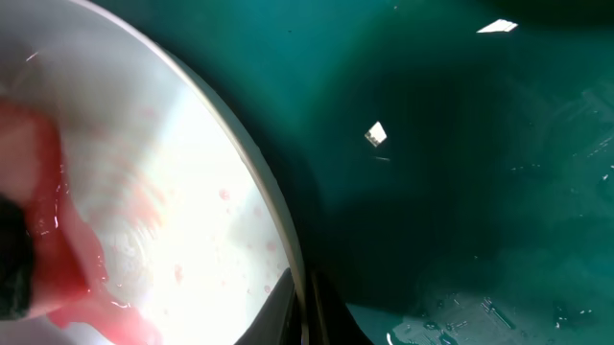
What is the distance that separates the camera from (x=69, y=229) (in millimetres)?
141

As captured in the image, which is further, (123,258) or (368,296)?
(123,258)

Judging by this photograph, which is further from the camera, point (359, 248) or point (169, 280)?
point (169, 280)

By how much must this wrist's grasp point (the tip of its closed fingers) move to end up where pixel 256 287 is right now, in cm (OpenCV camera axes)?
(-1.7, 0.6, 1.5)

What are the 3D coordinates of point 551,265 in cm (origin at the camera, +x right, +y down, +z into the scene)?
(6.1, 2.3, 7.6)

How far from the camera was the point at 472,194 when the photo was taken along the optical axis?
79 mm

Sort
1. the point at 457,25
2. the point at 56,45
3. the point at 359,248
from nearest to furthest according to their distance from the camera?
the point at 457,25, the point at 359,248, the point at 56,45

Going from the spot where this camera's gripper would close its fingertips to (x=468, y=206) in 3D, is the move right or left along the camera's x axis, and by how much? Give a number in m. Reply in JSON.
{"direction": "right", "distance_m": 0.043}

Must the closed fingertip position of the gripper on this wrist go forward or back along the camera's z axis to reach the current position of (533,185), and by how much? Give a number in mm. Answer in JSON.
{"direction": "back", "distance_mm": 21}

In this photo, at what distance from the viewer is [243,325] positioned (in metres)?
0.116

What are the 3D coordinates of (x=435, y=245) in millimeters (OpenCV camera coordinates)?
(36, 21, 86)

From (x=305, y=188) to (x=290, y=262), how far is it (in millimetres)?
22

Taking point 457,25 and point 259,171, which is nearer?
point 457,25

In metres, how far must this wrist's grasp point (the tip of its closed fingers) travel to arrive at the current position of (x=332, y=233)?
0.018

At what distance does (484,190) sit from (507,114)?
0.019 meters

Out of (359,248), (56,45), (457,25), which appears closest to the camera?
(457,25)

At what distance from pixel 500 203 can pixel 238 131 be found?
0.075 m

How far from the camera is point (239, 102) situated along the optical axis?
0.097 m

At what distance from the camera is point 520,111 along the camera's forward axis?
0.071 metres

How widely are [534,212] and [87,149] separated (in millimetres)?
155

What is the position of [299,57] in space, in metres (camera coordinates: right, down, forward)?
(-0.001, -0.032, 0.086)

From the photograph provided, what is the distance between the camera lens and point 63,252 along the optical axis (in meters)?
0.144

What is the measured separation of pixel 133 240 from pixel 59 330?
0.076 metres

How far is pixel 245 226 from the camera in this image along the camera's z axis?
10.6 centimetres

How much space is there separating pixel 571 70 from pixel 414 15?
3.5 centimetres

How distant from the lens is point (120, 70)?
0.111 m

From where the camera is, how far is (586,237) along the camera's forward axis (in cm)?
7.2
